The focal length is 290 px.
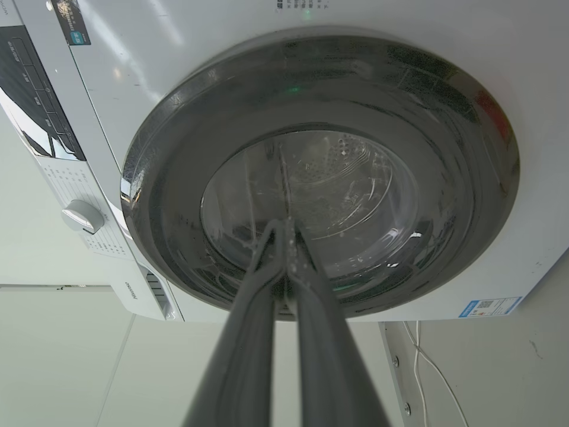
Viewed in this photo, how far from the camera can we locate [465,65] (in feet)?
0.963

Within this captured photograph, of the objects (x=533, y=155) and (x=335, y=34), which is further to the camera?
(x=533, y=155)

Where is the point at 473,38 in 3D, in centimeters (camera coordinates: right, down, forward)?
(18.3, -17.0, 27.7)

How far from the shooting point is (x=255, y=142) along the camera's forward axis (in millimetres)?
306

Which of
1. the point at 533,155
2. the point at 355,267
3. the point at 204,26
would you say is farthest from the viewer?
the point at 355,267

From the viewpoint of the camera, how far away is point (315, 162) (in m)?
0.395

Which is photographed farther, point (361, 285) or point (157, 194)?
point (361, 285)

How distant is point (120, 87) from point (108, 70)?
0.72 inches

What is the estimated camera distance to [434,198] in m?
0.368

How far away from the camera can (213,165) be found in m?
0.325

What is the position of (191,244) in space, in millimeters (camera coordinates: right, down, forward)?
(-134, 44, 420)

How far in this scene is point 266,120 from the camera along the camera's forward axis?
28.2 cm

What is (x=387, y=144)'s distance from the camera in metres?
0.311

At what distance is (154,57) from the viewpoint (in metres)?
0.280

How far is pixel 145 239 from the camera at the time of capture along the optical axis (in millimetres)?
384

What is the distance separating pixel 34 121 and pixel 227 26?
264mm

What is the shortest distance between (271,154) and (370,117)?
14.0cm

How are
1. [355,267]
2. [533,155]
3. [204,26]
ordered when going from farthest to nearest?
1. [355,267]
2. [533,155]
3. [204,26]

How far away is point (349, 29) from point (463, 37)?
11.4 cm

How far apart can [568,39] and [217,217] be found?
17.93 inches

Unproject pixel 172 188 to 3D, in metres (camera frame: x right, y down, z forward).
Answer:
(-0.131, -0.029, 0.339)

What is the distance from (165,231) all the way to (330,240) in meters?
0.263
